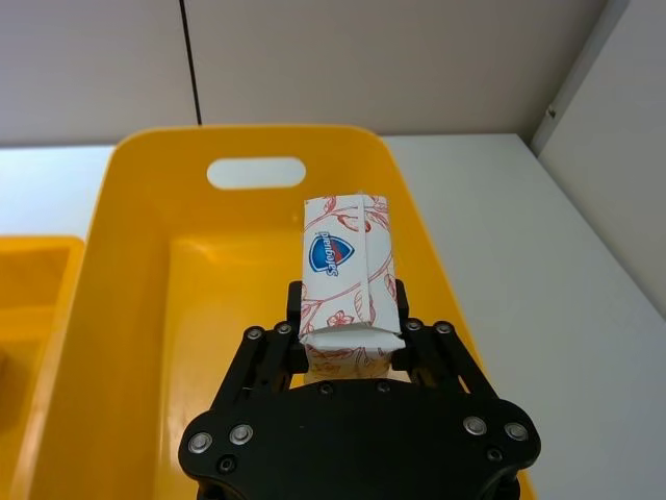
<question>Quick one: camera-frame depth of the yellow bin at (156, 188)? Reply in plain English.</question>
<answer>Looks like 31.4 cm.</answer>
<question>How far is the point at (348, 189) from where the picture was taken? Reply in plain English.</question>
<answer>Looks like 35.7 cm.</answer>
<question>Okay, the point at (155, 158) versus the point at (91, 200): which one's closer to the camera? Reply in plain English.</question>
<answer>I'd say the point at (155, 158).</answer>
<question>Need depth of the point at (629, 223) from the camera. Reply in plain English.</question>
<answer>I'd say 42.0 cm.</answer>
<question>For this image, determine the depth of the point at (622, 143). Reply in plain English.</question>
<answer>Somewhere near 41.9 cm.</answer>
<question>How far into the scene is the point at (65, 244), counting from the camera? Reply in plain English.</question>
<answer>27.0 cm, roughly.</answer>
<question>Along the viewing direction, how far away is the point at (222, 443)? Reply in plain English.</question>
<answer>It's about 10.2 cm away.</answer>
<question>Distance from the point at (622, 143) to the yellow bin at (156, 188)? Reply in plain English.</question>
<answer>About 45.2 cm, straight-line.</answer>
